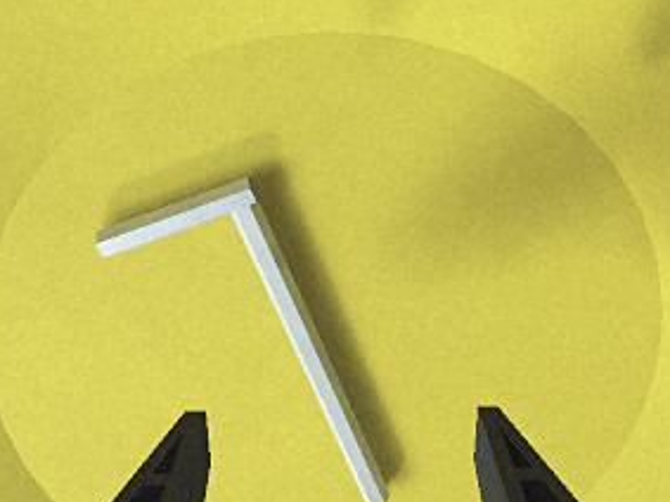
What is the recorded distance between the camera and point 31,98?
5.58 inches

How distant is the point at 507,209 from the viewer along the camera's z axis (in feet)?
0.519

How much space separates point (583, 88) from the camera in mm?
146

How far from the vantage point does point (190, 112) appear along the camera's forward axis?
0.147m

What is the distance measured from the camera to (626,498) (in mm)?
190

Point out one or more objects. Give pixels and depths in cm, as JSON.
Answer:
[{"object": "plate", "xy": [434, 129], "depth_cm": 15.0}, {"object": "hex key", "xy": [280, 294], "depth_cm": 15.9}]

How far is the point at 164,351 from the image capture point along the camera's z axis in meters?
0.170

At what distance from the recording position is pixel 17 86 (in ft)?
0.459
